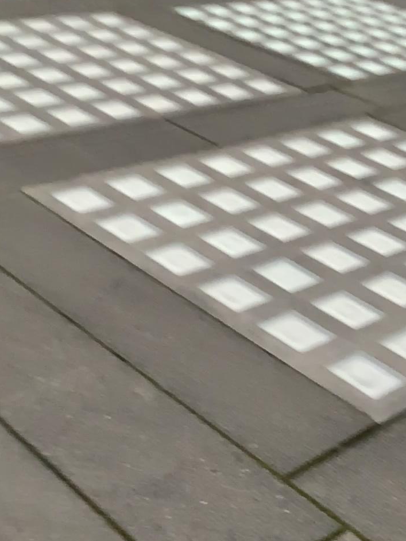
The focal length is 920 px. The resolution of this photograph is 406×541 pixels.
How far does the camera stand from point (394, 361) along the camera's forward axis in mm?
2810

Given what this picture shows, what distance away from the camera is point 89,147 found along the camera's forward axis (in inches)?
157

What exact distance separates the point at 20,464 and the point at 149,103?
9.22ft

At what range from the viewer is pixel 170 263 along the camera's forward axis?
3.18 metres

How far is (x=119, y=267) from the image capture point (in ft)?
10.1

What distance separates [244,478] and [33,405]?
0.58 m

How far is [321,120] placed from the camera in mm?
4821

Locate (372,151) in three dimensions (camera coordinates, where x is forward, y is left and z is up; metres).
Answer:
(4.54, -0.82, 0.58)

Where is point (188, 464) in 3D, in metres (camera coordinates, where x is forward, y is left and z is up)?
(2.23, 0.04, -0.48)

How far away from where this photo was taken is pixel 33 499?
2.04 m

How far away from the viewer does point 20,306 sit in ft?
9.11

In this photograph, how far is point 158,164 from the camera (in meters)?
3.95

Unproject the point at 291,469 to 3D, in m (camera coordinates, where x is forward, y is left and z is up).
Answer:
(2.28, -0.22, -0.50)

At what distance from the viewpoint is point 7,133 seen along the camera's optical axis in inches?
157
